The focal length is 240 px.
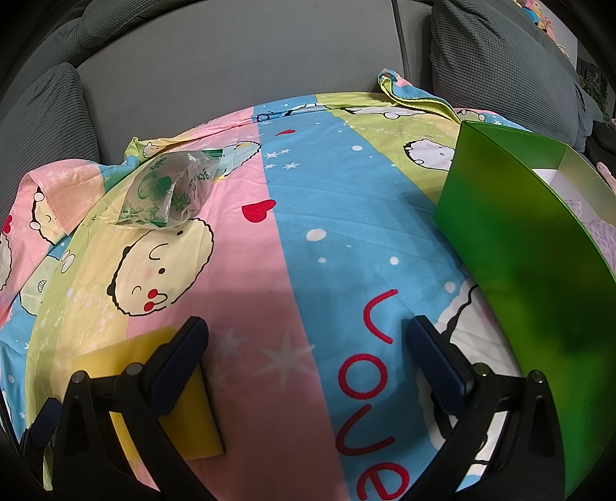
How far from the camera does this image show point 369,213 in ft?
0.529

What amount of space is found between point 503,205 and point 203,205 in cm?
21.9

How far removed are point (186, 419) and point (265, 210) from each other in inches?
5.86

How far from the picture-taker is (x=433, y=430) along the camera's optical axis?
7.1 centimetres

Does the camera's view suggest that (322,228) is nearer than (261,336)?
No

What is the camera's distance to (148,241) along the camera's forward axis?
17.4cm

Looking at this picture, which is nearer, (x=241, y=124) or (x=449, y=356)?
(x=449, y=356)

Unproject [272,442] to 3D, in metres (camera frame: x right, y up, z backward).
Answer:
(-0.016, -0.082, -0.076)

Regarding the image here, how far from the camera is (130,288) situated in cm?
14.2

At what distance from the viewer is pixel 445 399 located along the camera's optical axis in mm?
61

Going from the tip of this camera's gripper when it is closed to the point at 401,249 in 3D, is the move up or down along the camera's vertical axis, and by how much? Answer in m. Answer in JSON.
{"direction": "up", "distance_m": 0.038}

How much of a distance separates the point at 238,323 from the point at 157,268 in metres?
0.089

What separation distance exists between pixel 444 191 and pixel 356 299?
8.2 centimetres

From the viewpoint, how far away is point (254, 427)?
81mm

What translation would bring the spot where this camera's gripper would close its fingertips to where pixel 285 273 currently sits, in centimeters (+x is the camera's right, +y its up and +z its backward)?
(-1.5, 2.4, -0.5)

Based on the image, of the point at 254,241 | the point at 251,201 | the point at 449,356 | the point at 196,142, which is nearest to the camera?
the point at 449,356

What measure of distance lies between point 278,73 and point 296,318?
464 mm

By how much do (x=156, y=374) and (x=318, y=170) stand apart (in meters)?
0.197

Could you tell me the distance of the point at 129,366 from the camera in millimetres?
62

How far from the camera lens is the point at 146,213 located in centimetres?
13.8

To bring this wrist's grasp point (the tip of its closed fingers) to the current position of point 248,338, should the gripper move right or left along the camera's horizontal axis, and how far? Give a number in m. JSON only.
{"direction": "left", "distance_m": 0.031}

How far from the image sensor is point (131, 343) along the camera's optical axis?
8.4 cm

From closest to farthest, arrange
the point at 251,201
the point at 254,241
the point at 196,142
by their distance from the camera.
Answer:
the point at 254,241 → the point at 251,201 → the point at 196,142

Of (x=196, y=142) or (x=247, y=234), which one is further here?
(x=196, y=142)

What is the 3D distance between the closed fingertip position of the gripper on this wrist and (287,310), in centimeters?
1.7

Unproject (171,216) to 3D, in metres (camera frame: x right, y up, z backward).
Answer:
(-0.097, 0.024, -0.145)

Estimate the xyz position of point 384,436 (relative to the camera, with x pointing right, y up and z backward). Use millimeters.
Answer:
(32, -78, -74)
